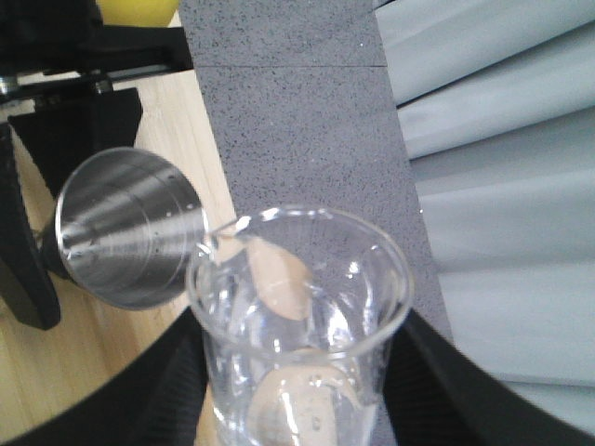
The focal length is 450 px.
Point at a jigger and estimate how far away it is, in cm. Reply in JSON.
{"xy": [125, 229], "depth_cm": 15.1}
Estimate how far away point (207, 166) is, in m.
0.316
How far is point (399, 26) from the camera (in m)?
0.543
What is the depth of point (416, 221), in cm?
56.5
